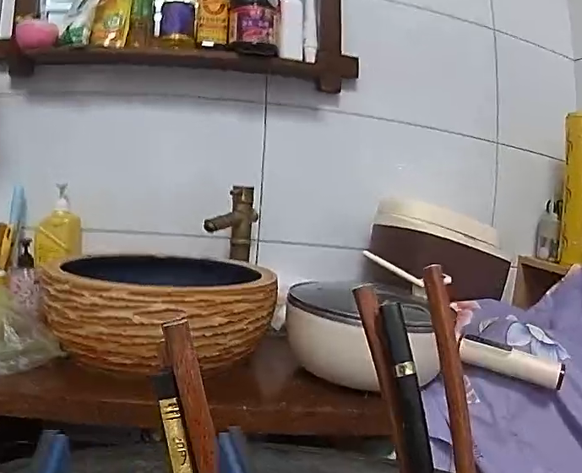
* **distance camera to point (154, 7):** 97cm
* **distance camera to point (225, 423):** 65cm
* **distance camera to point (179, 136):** 107cm
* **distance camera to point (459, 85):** 120cm
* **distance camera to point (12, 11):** 95cm
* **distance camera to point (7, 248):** 93cm
